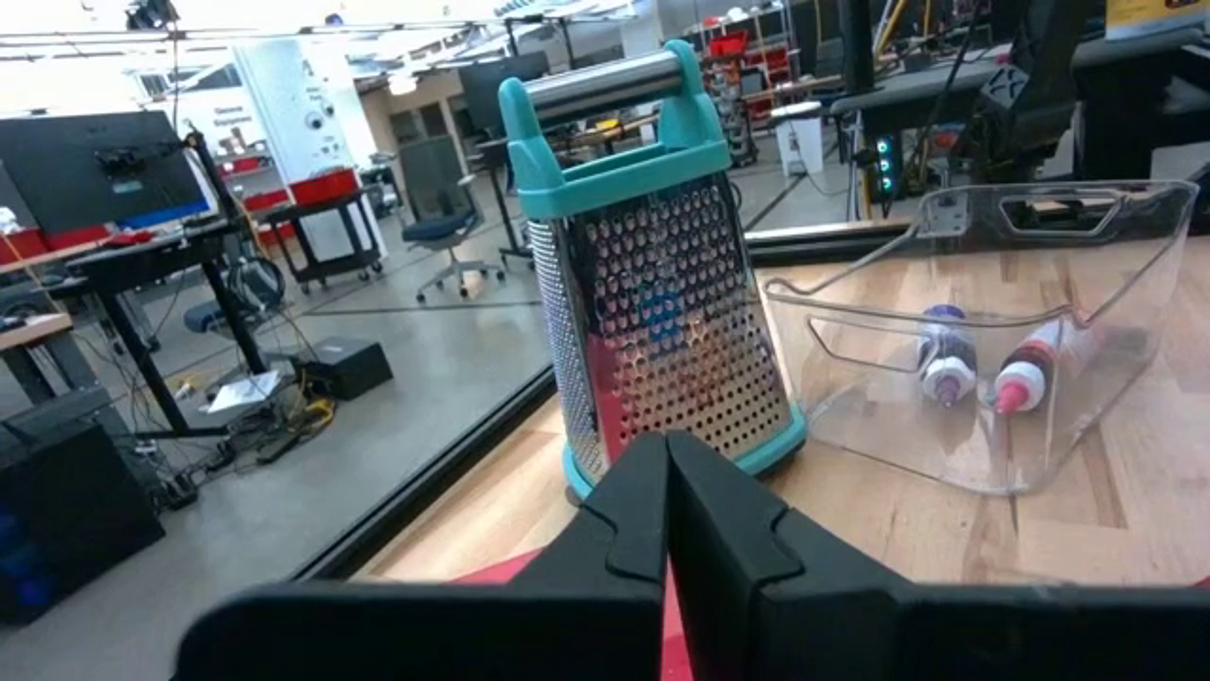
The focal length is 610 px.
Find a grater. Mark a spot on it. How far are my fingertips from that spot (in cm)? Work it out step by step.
Where the fingertips would meet: pixel (666, 453), depth ≈ 11.0 cm
Grater: pixel (662, 343), depth ≈ 33.3 cm
Forward = object depth − fingertip depth = 33.3 − 11.0 = 22.3 cm
Right of the fingertips ≈ 1.8 cm
Down from the fingertips ≈ -2.0 cm
Straight-line distance = √(forward² + right² + down²) = √(22.3² + 1.8² + (-2.0)²) = 22.5 cm
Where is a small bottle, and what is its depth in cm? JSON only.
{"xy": [948, 381], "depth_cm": 39.6}
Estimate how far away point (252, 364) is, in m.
3.15
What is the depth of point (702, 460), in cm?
9.1
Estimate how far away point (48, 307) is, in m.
2.29
